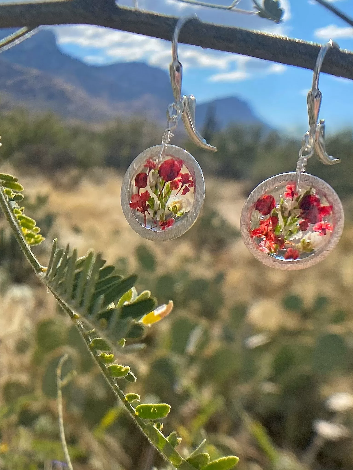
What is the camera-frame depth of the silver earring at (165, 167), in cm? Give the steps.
Opposite edges: (195, 15), (126, 217)
Real size across the view: about 4.7 cm
Size in the image = sqrt((195 - 126)^2 + (217 - 15)^2) = 213 px
Focal length: about 410 px
Depth = focal length * real size / size in the image = 410 * 4.7 / 213 = 9.0 cm
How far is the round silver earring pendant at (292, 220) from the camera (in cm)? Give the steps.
Opposite edges: (240, 220), (344, 220)
Real size across the view: about 2.3 cm
Size in the image = 344 - 240 = 104 px
Depth = focal length * real size / size in the image = 410 * 2.3 / 104 = 9.1 cm
